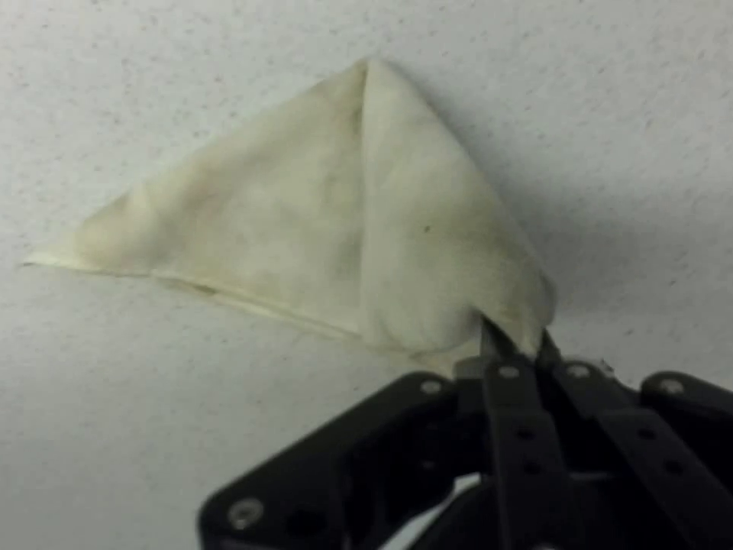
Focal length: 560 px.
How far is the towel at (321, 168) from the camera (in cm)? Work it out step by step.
Physical size ≈ 14.0 cm
Edge pixels: (281, 318), (348, 67)
Size in the image = √((348 − 281)² + (318 − 67)²) = 260 px
Depth = focal length × physical size / size in the image = 560 × 14.0 / 260 = 30.2 cm
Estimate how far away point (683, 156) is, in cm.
28.7
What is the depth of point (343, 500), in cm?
9.4
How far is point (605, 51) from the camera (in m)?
0.266
